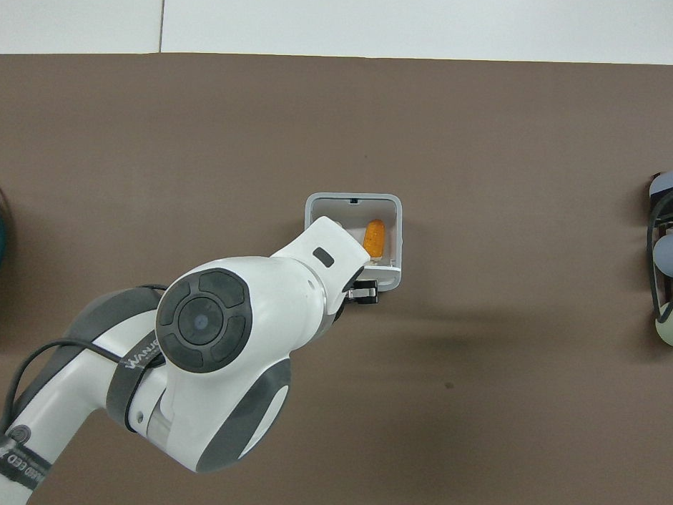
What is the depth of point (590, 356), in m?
0.86
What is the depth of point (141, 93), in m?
0.92
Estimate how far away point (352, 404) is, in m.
0.85
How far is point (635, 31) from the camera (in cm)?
94.3
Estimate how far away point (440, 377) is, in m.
0.85
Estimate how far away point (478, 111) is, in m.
0.92
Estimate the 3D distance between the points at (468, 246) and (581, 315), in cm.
23.0
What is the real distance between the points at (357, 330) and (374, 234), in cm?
17.2
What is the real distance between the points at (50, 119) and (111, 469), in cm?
63.7
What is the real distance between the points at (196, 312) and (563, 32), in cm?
91.1
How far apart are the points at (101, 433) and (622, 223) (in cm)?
97.9
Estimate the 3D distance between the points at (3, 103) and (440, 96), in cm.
82.0
